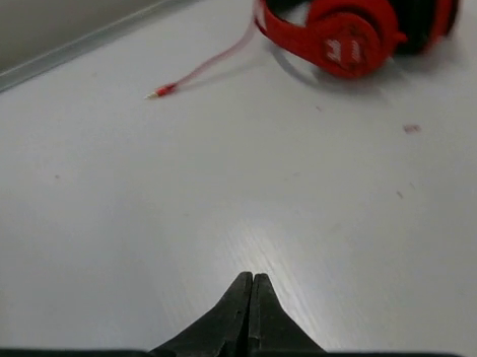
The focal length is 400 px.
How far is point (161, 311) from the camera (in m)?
0.319
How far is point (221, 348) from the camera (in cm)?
7.8
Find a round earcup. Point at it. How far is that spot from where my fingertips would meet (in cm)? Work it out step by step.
Where the fingertips would meet: at (253, 282), depth ≈ 14.9 cm
Round earcup: at (362, 18), depth ≈ 33.7 cm
Ahead = object depth - fingertip depth = 33.7 - 14.9 = 18.8 cm
Right of the fingertips ≈ 8.6 cm
Down from the fingertips ≈ -20.0 cm
Total distance = sqrt(ahead^2 + right^2 + down^2) = sqrt(18.8^2 + 8.6^2 + (-20.0)^2) = 28.8 cm
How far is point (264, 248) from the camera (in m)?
0.330
